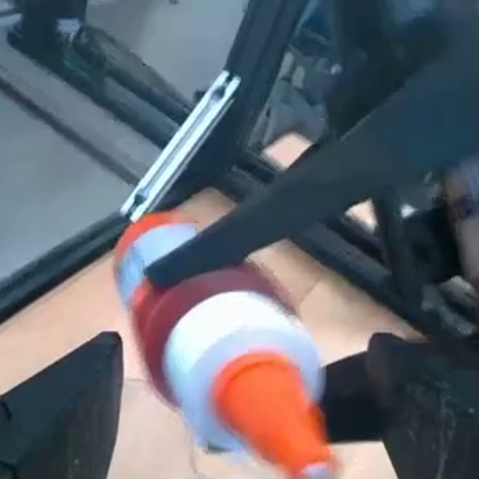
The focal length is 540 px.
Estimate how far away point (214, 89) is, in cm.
48.4
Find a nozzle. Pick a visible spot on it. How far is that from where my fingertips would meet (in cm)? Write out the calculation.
Where the fingertips would meet: pixel (247, 372), depth ≈ 10.9 cm
Nozzle: pixel (263, 404), depth ≈ 8.4 cm
Forward = object depth - fingertip depth = 8.4 - 10.9 = -2.5 cm
Right of the fingertips ≈ 0.0 cm
Down from the fingertips ≈ 0.1 cm
Distance = sqrt(forward^2 + right^2 + down^2) = sqrt((-2.5)^2 + 0.0^2 + 0.1^2) = 2.5 cm
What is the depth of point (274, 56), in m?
0.460
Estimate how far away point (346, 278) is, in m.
0.504
